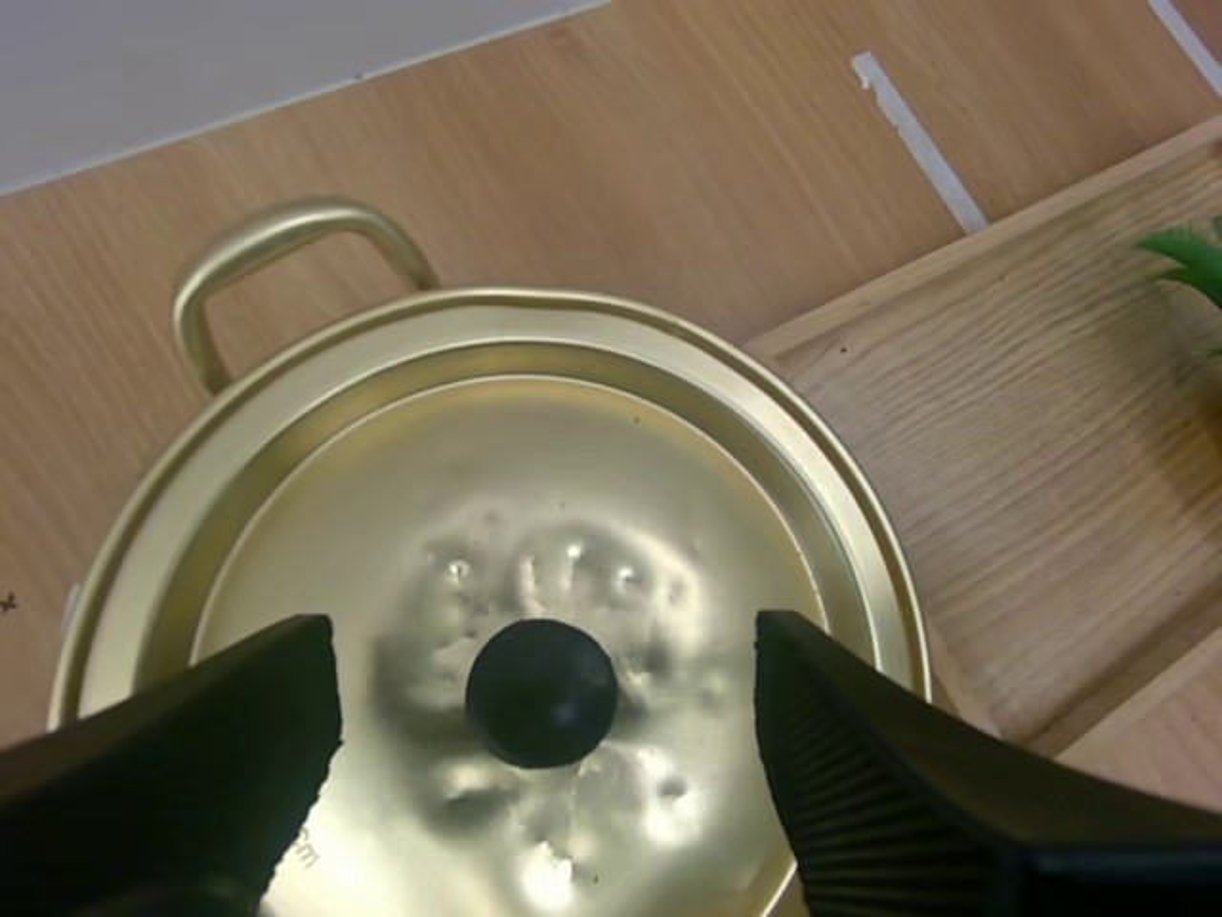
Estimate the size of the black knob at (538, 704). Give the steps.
Real size ~ 2.5 cm
Endpoints: (518, 767), (566, 623)
Size in the image = sqrt((566 - 518)**2 + (767 - 623)**2) = 152 px
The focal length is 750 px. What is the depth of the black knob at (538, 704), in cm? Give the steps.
Distance = focal length * real size / size in the image = 750 * 2.5 / 152 = 12.3 cm
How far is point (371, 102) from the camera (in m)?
0.25
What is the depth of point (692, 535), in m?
0.16
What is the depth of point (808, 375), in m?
0.25
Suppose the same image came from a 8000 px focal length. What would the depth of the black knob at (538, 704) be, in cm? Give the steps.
Distance = focal length * real size / size in the image = 8000 * 2.5 / 152 = 131.6 cm
